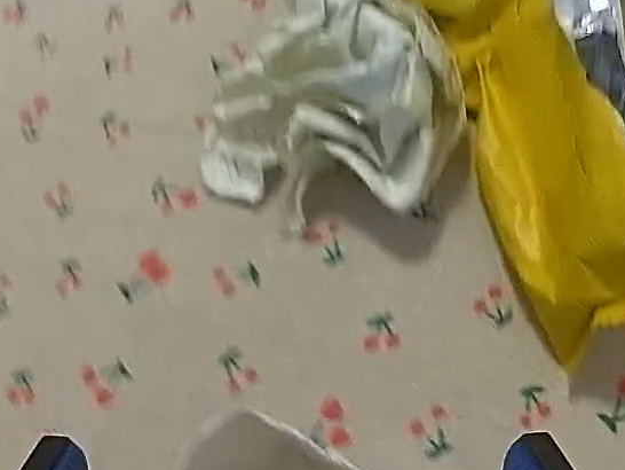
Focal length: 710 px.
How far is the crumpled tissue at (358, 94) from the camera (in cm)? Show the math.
Physical size ≈ 6.7 cm
Edges: (256, 43), (456, 144)
Apparent size = √((456 − 256)² + (144 − 43)²) = 224 px
Depth = focal length × physical size ÷ apparent size = 710 × 6.7 ÷ 224 = 21.2 cm
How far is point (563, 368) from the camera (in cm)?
18.9
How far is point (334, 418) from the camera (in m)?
0.20
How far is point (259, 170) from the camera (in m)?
0.23
